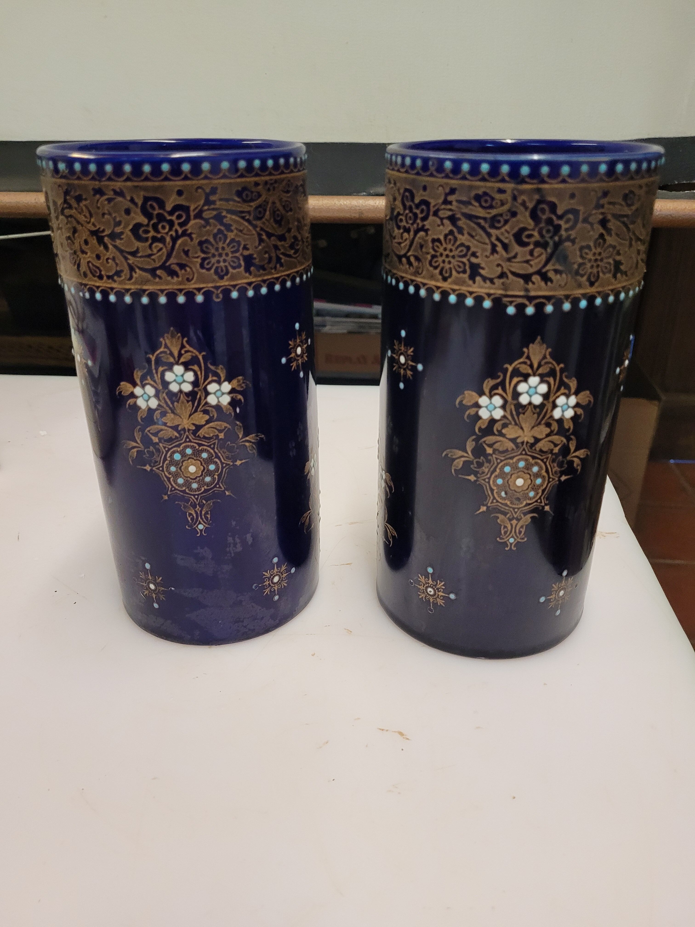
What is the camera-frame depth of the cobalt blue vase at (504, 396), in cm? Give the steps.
Edge pixels: (526, 138), (507, 656)
Actual size parallel to the image plane ≈ 32.8 cm
Size in the image = √((526 − 507)² + (656 − 138)²) = 518 px
Focal length ≈ 700 px
Distance from the camera = focal length × actual size / size in the image = 700 × 32.8 / 518 = 44.3 cm
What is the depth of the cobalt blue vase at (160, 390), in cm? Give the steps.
Edge pixels: (169, 141), (200, 645)
Actual size parallel to the image plane ≈ 33.0 cm
Size in the image = √((200 − 169)² + (645 − 141)²) = 505 px
Distance from the camera = focal length × actual size / size in the image = 700 × 33.0 / 505 = 45.7 cm
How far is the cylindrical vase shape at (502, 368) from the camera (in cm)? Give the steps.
Edge pixels: (523, 139), (509, 657)
Actual size parallel to the image plane ≈ 32.8 cm
Size in the image = √((523 − 509)² + (657 − 139)²) = 518 px
Distance from the camera = focal length × actual size / size in the image = 700 × 32.8 / 518 = 44.3 cm
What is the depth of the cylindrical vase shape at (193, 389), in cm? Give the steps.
Edge pixels: (171, 138), (203, 642)
Actual size parallel to the image plane ≈ 33.0 cm
Size in the image = √((203 − 171)² + (642 − 138)²) = 505 px
Distance from the camera = focal length × actual size / size in the image = 700 × 33.0 / 505 = 45.7 cm
